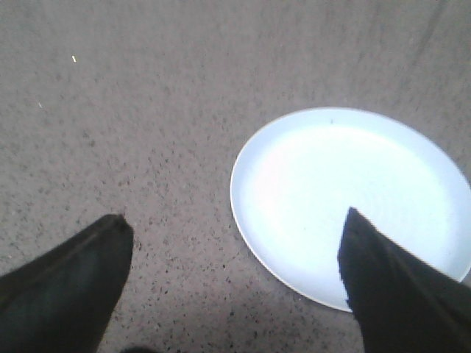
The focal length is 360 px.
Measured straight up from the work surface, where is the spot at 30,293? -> 7.2 in
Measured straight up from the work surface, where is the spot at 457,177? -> 0.0 in
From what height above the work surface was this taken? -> 9.9 in
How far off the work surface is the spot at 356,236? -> 6.3 in
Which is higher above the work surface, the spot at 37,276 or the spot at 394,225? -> the spot at 37,276
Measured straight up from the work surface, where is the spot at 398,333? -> 6.5 in
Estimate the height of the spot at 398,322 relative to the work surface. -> 6.5 in
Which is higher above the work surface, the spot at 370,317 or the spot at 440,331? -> the spot at 440,331
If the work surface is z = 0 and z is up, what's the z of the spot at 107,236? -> 6.5 in
